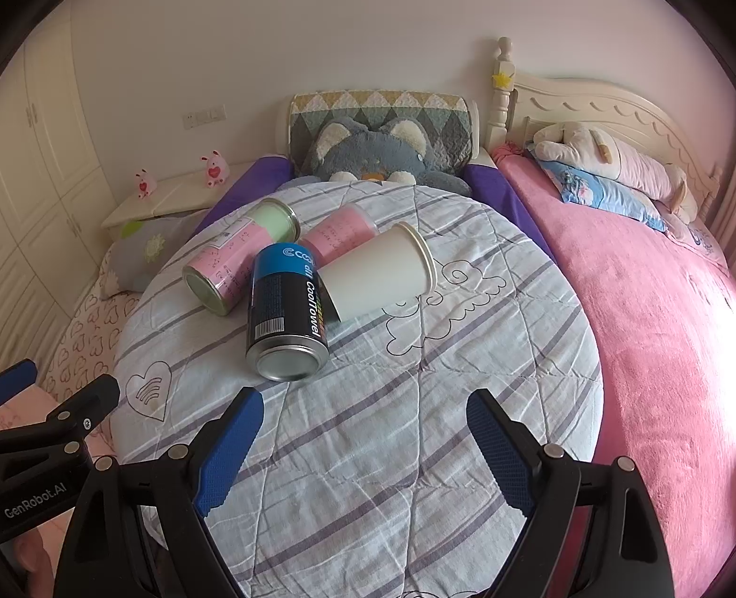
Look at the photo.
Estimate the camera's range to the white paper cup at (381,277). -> roughly 24.9 centimetres
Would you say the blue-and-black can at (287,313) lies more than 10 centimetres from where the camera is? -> yes
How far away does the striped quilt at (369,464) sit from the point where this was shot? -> roughly 18.4 centimetres
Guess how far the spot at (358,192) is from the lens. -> roughly 44.7 centimetres
